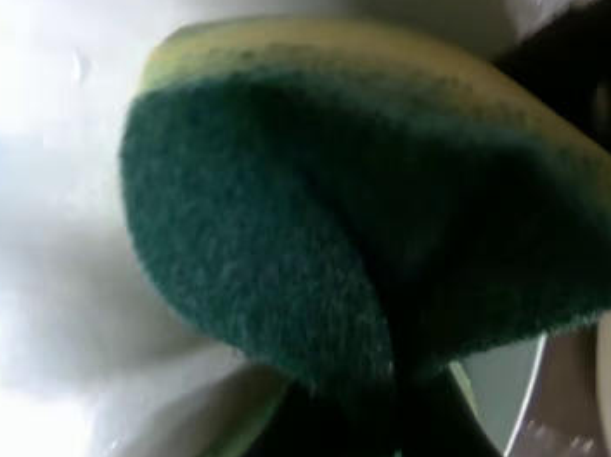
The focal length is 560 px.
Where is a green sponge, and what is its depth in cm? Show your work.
Position in the image: (343, 158)
Endpoints: (141, 90), (580, 323)
Size in pixels = √((580 - 141)² + (323 - 90)²) = 497 px
Actual size ≈ 7.0 cm
Depth = focal length × actual size / size in pixels = 560 × 7.0 / 497 = 7.9 cm
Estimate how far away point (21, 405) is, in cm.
8.7
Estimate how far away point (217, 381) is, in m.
0.103
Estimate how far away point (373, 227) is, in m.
0.076
